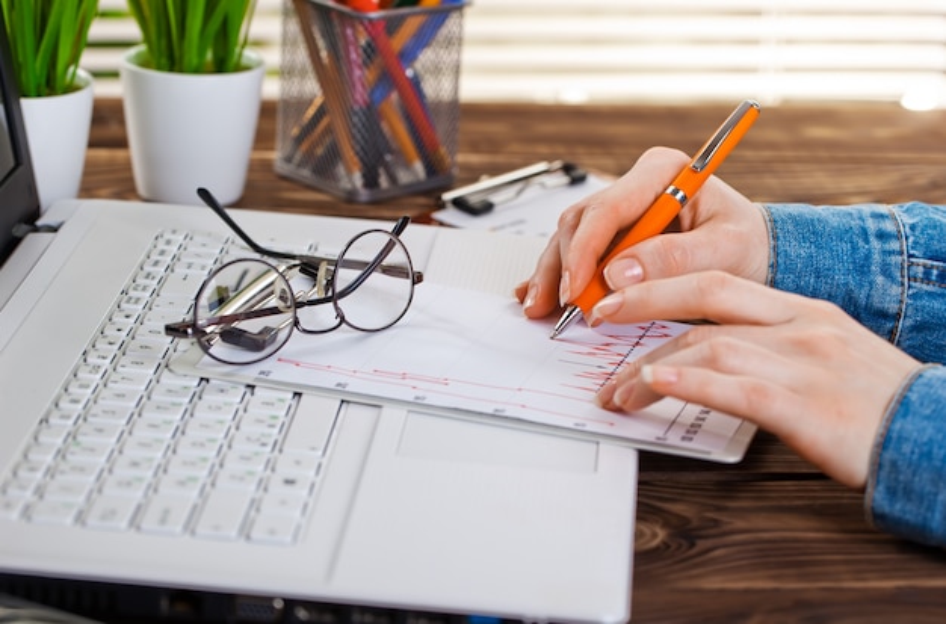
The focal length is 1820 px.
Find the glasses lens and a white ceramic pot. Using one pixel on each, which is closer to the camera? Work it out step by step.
Glasses lens: at (244, 312), depth ≈ 83.1 cm
White ceramic pot: at (191, 129), depth ≈ 100.1 cm
Comparison: 83.1 < 100.1
Answer: glasses lens
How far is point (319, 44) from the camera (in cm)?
102.7
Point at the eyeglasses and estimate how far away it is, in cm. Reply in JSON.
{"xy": [298, 295], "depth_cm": 86.6}
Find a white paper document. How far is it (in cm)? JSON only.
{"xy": [496, 369], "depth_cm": 81.9}
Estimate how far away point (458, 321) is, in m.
0.862
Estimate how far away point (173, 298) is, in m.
0.877
